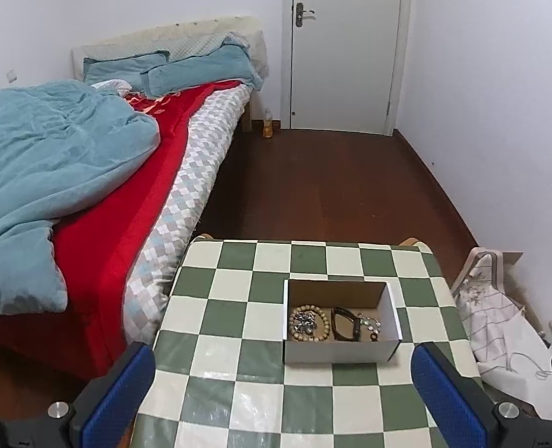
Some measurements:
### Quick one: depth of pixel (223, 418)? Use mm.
383mm or so.

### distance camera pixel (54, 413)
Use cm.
Somewhere near 5.8cm.

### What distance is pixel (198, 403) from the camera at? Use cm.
The depth is 40.0cm.

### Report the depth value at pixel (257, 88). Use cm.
I'd say 199.2cm.

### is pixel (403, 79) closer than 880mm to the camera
no

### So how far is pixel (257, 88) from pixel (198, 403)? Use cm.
About 199.2cm.

